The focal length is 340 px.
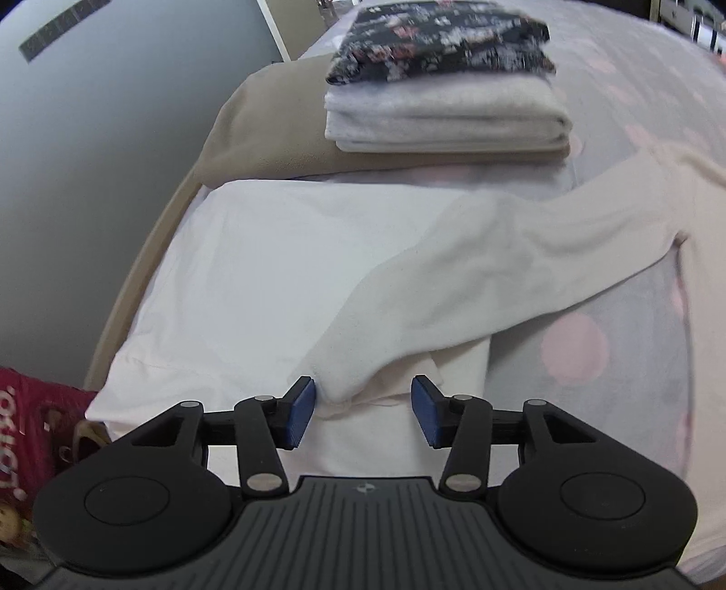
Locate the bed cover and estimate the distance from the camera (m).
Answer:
(576,344), 0.274 m

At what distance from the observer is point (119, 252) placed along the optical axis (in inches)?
41.55

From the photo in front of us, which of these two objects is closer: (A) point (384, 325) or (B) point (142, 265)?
(A) point (384, 325)

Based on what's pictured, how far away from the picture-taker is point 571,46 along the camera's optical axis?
53.4 cm

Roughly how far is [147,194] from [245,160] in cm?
100.6

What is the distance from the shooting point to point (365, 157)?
402 millimetres

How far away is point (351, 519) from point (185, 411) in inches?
2.46

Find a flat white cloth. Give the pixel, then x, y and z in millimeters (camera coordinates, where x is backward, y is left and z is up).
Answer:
(254, 281), at (-264, 88, 17)

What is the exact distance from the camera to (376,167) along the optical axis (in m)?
0.417

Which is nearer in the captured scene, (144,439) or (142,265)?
(144,439)

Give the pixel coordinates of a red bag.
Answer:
[22, 431]

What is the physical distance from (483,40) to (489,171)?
172 millimetres

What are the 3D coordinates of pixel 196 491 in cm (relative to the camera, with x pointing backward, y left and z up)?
(-5.5, 3.4, -3.9)

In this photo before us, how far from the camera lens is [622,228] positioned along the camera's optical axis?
1.016ft

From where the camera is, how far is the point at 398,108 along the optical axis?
1.014ft

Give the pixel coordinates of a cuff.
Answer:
(344, 383)

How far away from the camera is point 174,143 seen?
117.9 centimetres

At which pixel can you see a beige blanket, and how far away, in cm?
(273, 131), 44.9 cm

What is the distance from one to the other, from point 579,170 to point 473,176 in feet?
0.511

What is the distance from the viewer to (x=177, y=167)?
4.044 feet

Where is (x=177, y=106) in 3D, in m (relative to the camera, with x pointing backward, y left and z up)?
(-1.117, 0.804, 0.843)

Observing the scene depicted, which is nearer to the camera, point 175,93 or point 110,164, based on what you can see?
point 110,164
